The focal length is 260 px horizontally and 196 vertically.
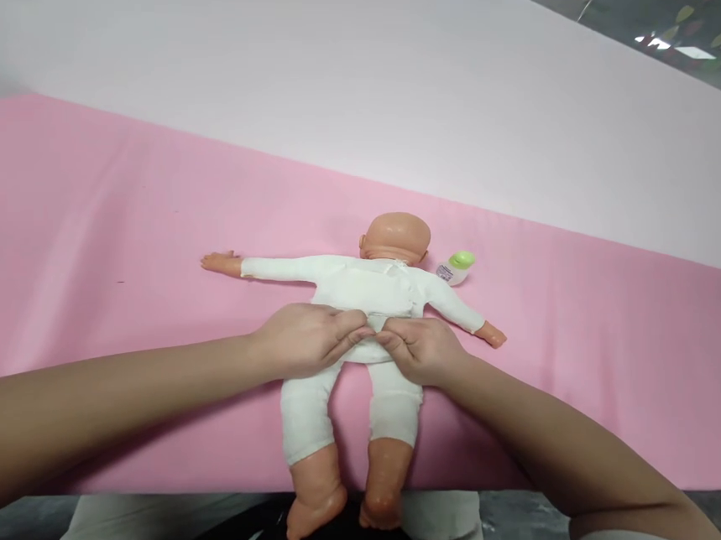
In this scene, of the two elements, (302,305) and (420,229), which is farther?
(420,229)

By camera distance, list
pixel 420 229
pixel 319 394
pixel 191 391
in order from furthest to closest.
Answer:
pixel 420 229
pixel 319 394
pixel 191 391

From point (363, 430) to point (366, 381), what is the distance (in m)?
0.063

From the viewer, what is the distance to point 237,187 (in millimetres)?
616

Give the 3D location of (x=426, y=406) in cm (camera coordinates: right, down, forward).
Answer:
(8.4, 22.4, 32.0)

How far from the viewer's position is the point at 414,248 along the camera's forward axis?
0.424 metres

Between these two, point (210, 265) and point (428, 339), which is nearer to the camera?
point (428, 339)

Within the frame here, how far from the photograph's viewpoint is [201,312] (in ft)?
1.187

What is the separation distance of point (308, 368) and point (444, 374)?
0.143 m

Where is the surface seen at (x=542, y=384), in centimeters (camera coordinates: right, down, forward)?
(27.6, 22.9, 36.0)

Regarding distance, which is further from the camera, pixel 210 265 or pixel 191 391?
pixel 210 265

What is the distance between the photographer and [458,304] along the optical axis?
394 millimetres

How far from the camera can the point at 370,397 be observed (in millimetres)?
322

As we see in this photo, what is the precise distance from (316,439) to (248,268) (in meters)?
0.290

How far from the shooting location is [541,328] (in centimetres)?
45.0

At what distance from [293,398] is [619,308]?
78.2 cm

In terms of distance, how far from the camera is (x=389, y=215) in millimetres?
409

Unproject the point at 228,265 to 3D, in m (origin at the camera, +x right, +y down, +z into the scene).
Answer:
(-0.188, -0.009, 0.419)

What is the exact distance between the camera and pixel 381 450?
0.252 m

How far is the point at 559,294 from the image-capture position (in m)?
0.558

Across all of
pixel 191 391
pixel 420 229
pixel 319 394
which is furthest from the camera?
pixel 420 229

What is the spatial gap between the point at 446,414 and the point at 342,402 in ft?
0.433

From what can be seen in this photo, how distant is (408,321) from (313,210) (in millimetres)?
418
